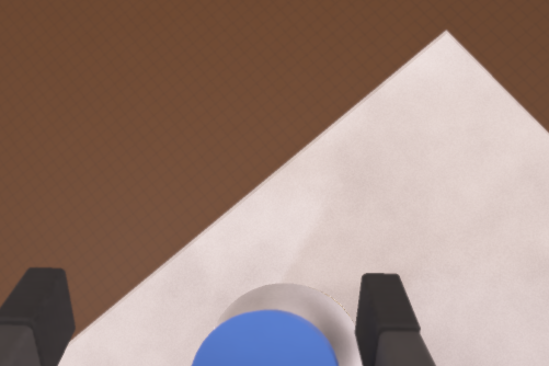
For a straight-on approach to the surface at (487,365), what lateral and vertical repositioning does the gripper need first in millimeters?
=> Right 105 millimetres, then down 81 millimetres.
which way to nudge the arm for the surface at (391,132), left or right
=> Right.
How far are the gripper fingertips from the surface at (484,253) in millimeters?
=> 149 millimetres.
